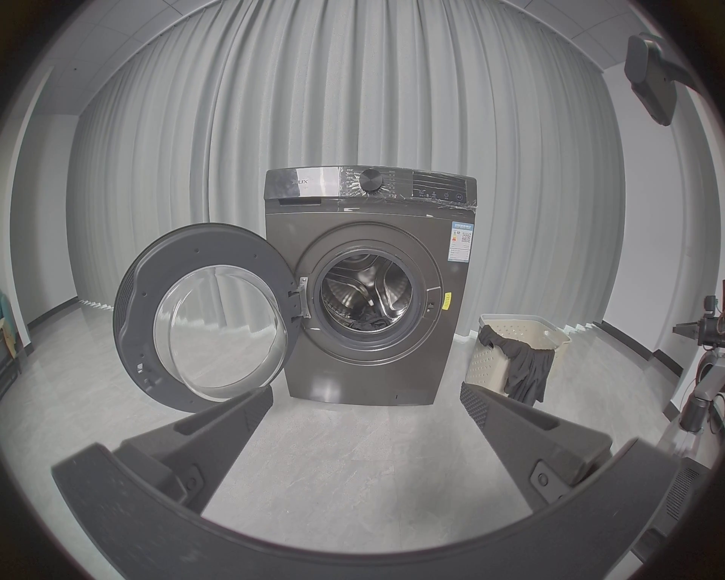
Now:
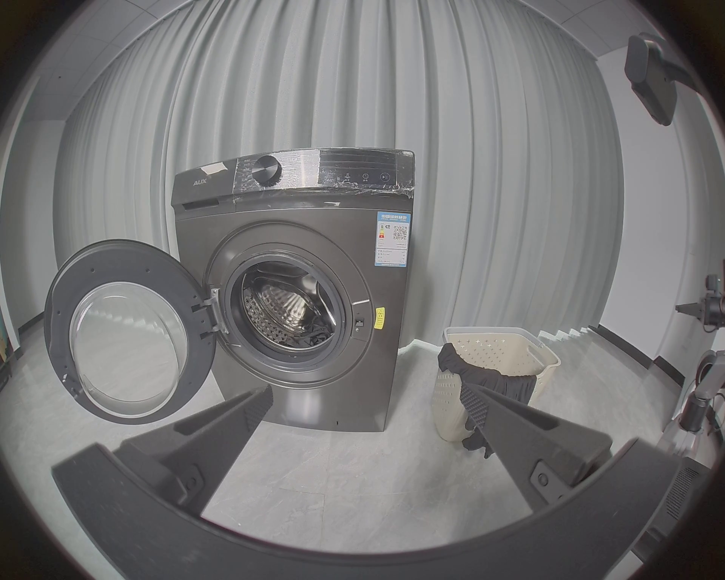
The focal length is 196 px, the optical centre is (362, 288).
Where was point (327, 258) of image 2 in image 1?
[412, 253]
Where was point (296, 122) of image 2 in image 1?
[347, 132]
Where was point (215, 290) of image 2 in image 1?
[304, 279]
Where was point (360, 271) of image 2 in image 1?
[436, 264]
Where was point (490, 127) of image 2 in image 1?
[511, 144]
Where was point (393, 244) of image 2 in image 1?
[461, 246]
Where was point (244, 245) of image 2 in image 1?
[341, 240]
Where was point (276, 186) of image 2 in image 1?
[379, 195]
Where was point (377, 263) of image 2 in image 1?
[449, 259]
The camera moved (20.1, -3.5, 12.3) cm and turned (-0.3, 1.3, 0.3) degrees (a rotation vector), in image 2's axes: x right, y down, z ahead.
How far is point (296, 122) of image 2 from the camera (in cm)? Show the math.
Match in image 1: (347, 132)
Lens distortion: too large to triangulate
Estimated depth ≈ 71.6 cm
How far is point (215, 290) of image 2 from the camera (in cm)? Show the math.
Match in image 1: (304, 279)
Lens distortion: too large to triangulate
Estimated depth ≈ 44.4 cm
